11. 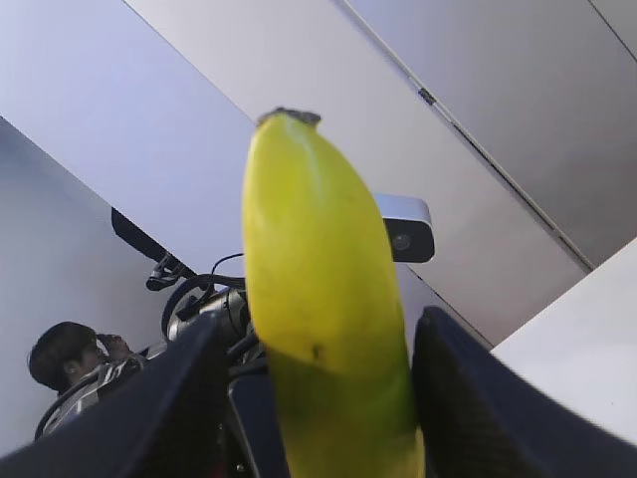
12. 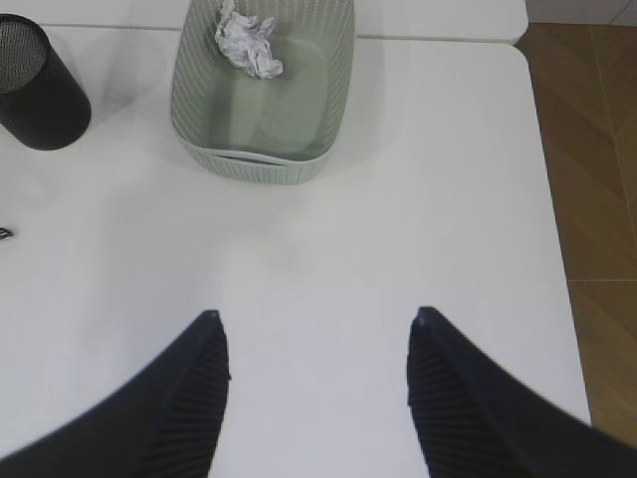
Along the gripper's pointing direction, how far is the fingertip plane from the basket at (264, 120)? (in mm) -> ~422 millimetres
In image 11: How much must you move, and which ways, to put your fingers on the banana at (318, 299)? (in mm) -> right: 0 millimetres / up: 17 millimetres / back: 16 millimetres
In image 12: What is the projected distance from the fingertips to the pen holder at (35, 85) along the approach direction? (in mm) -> ~325 millimetres
